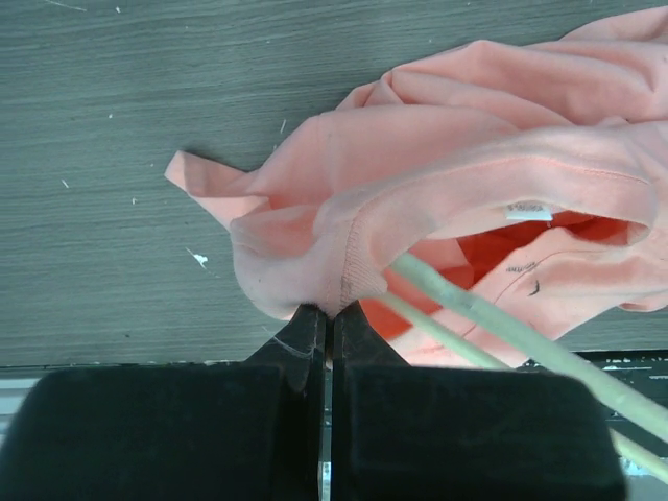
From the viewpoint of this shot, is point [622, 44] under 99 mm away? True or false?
False

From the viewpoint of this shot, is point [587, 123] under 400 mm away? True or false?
True

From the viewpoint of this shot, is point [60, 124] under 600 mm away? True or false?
True

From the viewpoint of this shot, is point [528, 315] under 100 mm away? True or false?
False

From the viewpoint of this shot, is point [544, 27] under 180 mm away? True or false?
False

